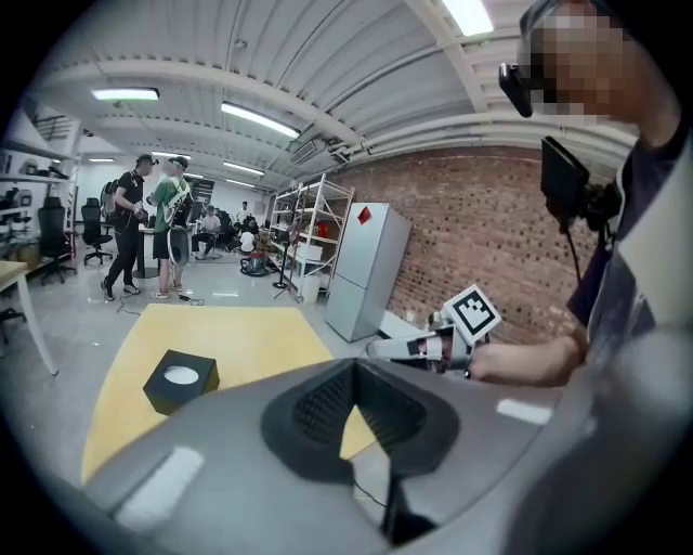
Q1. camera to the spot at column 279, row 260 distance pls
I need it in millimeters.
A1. 3752 mm

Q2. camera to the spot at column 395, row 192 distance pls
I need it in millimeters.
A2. 2020 mm

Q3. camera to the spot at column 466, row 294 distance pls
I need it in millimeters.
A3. 207 mm

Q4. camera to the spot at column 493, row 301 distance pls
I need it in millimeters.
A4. 1199 mm

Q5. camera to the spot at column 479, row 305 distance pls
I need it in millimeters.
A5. 194 mm

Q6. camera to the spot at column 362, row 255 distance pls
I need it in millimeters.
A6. 1617 mm

